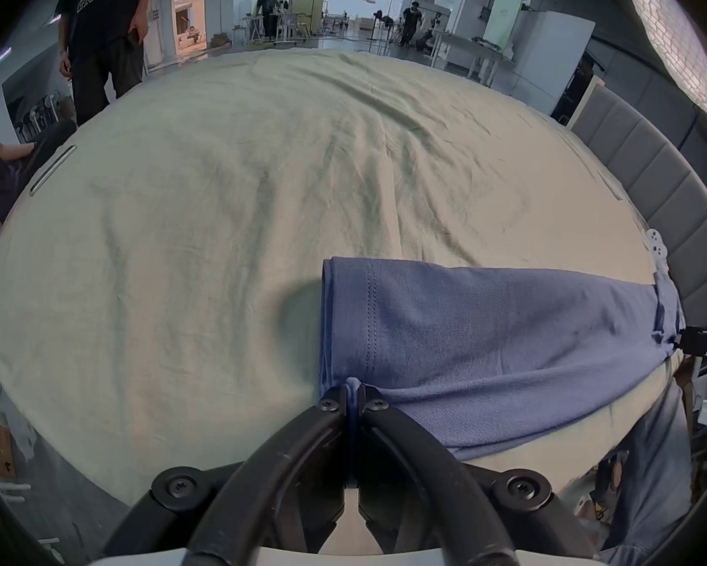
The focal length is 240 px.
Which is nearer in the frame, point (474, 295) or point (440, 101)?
point (474, 295)

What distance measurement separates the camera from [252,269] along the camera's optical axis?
0.145 m

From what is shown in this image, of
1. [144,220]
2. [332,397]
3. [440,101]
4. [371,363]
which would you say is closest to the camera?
[332,397]

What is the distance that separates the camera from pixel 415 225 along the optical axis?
180 mm

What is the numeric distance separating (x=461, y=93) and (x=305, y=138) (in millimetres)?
526

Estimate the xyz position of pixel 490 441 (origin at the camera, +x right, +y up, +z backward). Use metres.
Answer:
(0.090, -0.103, -0.118)

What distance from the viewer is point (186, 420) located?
100 millimetres

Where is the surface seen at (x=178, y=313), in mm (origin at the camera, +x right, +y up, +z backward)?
(-110, -19, -125)

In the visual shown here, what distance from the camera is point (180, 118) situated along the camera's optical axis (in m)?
0.240

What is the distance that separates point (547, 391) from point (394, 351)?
5.40 inches

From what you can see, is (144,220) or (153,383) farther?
(144,220)

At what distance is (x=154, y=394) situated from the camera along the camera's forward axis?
10.1 cm

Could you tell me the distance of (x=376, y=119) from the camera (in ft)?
0.859

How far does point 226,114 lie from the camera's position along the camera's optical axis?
0.801 feet

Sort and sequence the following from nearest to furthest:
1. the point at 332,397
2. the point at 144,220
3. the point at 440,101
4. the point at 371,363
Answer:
the point at 332,397
the point at 371,363
the point at 144,220
the point at 440,101

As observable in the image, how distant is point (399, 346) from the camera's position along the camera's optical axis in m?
0.123

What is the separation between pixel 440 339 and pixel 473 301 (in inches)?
1.28

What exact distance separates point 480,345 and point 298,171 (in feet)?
0.637

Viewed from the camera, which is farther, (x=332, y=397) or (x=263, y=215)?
(x=263, y=215)

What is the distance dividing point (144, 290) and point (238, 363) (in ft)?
0.295

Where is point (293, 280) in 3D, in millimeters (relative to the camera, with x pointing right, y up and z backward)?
(-37, 1, -148)

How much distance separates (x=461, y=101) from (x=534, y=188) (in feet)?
1.013

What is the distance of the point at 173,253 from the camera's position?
0.142 meters
